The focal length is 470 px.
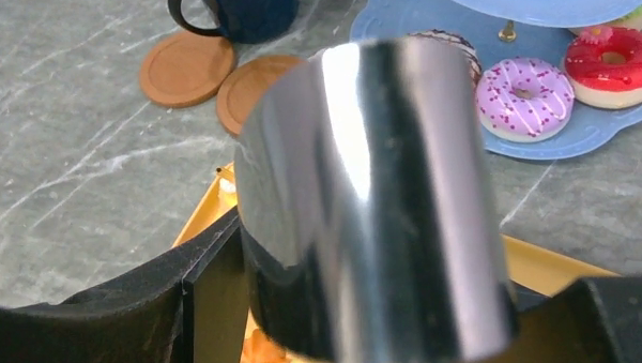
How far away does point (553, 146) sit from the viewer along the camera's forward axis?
12.44 inches

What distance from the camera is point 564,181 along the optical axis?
321mm

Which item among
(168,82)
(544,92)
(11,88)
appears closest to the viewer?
(544,92)

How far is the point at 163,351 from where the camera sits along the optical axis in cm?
7.4

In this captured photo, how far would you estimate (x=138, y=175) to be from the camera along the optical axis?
1.264ft

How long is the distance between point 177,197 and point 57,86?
19.3 cm

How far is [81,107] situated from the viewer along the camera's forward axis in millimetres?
431

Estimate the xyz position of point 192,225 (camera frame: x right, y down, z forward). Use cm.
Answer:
(-9.2, 3.1, 34.1)

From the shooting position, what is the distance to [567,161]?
0.33 meters

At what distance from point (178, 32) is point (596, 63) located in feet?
1.22

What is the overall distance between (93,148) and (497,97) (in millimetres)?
333

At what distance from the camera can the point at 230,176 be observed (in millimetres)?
318

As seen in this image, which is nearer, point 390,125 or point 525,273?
point 390,125

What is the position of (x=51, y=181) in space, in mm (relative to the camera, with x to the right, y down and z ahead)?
(-224, -1, 397)

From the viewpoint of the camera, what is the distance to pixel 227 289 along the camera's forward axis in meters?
0.11

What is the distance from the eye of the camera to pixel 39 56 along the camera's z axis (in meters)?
0.47

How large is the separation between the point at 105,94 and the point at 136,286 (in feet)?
1.31

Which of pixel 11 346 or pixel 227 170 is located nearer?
pixel 11 346

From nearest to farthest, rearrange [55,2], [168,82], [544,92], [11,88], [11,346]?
1. [11,346]
2. [544,92]
3. [168,82]
4. [11,88]
5. [55,2]

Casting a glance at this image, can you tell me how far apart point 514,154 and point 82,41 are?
428 millimetres

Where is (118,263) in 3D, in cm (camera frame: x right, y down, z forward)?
(-14.8, 6.0, 35.0)

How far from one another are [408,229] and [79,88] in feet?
1.50

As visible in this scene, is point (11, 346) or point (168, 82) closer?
point (11, 346)
